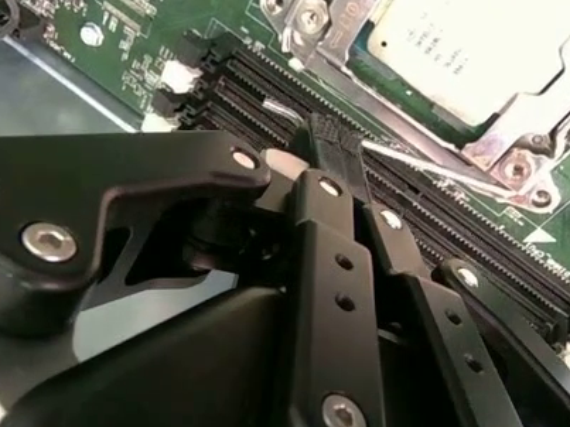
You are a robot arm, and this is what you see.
Query: Looking at this photo, what's the depth of the cpu near x=477, y=16 in inches?
Result: 5.5 inches
Query: Estimate the distance from the camera to the spot at pixel x=185, y=405. In inches, please.
Result: 2.6 inches
Query: Need depth of the spot at pixel x=399, y=171 from the camera. In inches, please.
Result: 6.9 inches
Query: What depth would a depth sensor at the camera report for the spot at pixel x=91, y=45 in inches?
Result: 7.9 inches
Query: Which is nearer to the camera, would you say: the spot at pixel x=515, y=235 or the spot at pixel x=458, y=6?
Result: the spot at pixel x=458, y=6
Query: I want the one farther from the camera, the spot at pixel x=23, y=324 or the spot at pixel x=457, y=286.
Result: the spot at pixel x=457, y=286
Query: dist the spot at pixel x=185, y=405 to the cpu near x=477, y=16 in inches?
Result: 4.7 inches
